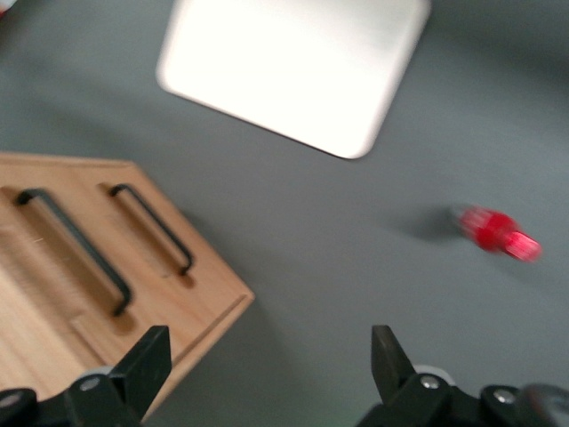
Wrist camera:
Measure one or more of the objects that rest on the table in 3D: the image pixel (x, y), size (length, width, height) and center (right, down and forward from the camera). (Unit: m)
red bottle: [492, 230], [0.052, 0.048, 0.153], [0.268, 0.021, 0.445] m

